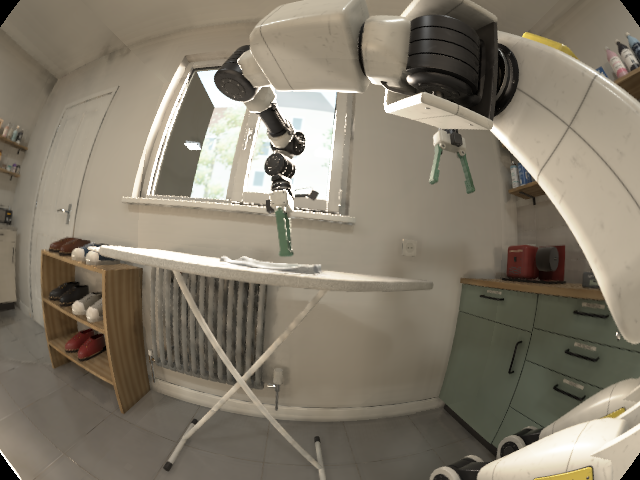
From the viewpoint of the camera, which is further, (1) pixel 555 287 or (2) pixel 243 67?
(1) pixel 555 287

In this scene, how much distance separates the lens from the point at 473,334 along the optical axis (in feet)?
3.16

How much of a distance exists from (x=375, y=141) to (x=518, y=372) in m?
1.34

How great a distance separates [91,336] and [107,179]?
97.4cm

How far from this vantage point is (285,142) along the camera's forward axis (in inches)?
23.48

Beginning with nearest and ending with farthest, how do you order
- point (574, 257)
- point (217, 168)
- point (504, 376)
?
1. point (504, 376)
2. point (574, 257)
3. point (217, 168)

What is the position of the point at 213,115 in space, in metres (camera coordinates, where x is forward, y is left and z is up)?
(2.852, 1.585, 1.853)

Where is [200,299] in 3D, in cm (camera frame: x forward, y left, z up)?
(90.2, 52.5, -26.1)

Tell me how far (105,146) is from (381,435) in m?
2.46

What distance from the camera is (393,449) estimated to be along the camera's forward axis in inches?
30.17

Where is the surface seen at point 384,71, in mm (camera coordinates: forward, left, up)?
(240, -85, 221)

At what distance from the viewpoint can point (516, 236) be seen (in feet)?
4.05

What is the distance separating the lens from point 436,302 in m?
1.14

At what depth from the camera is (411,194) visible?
1.16 meters

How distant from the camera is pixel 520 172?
1.03 metres

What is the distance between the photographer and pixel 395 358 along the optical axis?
1093 mm

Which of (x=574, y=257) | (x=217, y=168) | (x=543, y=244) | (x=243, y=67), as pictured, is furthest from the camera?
(x=217, y=168)

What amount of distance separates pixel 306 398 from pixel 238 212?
3.368 feet

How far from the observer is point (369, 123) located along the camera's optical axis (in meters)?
1.17

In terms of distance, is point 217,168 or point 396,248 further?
point 217,168

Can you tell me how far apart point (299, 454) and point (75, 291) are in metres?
1.47

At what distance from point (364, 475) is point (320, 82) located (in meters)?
1.30

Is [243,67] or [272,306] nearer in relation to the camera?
[243,67]
